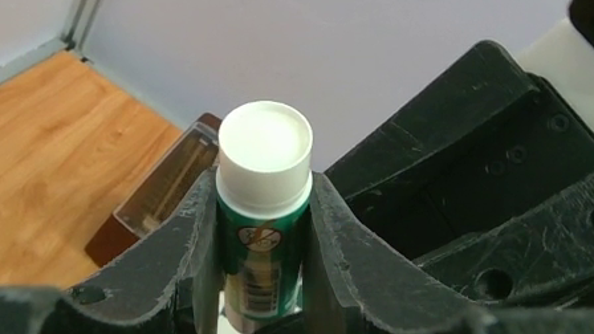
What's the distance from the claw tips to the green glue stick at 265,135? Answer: 43 millimeters
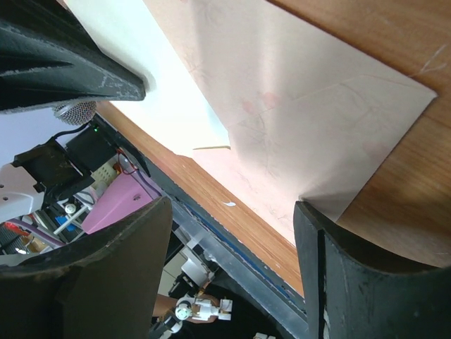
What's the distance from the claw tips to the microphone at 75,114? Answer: 298 millimeters
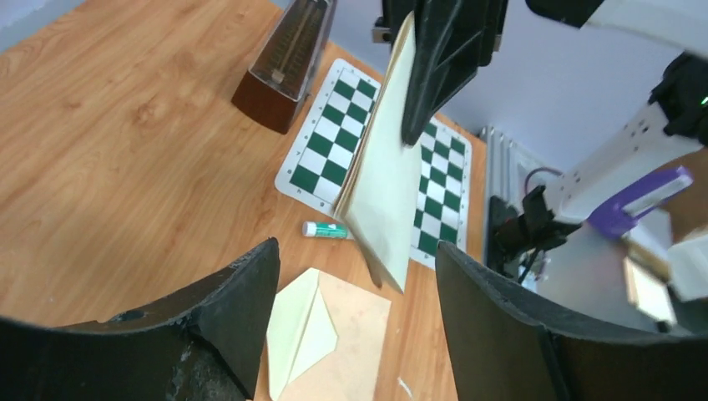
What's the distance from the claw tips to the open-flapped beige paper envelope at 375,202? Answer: 20 millimeters
